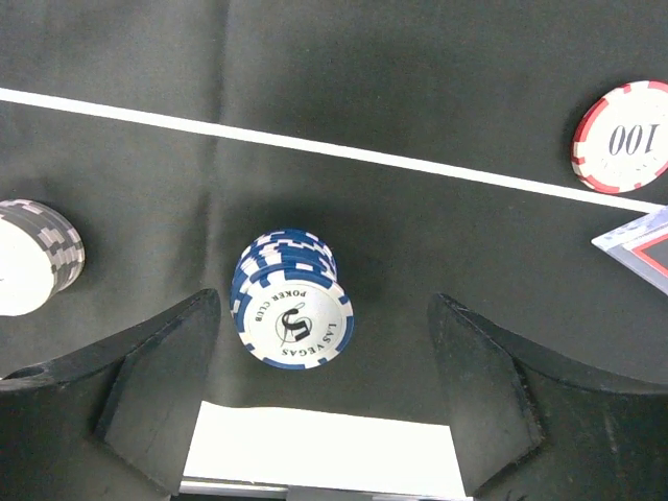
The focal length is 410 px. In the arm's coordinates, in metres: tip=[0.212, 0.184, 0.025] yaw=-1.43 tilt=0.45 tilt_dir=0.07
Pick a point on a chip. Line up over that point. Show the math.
Chip: pixel (620, 141)
Spot straight below the gripper: (323, 300)
Gap right in the image ~ 0.109 m
Gap up in the image ~ 0.055 m
Image right, in the arm's axes = (cos(yaw), sin(yaw)) = (cos(-1.43), sin(-1.43)) = (0.140, -0.990)
Image up, in the arm's axes = (-sin(yaw), cos(yaw)) = (0.990, 0.140)
Move = gap right * image right + gap up * image up = 0.109 * (0.140, -0.990) + 0.055 * (0.990, 0.140) = (0.070, -0.100) m
New position = tip + move = (0.212, 0.184) + (0.070, -0.100) = (0.282, 0.084) m
Distance to move = sqrt(0.070**2 + (-0.100)**2) = 0.122 m
Lined up to begin with (within 0.02 m)? 0.122 >= 0.02, so no
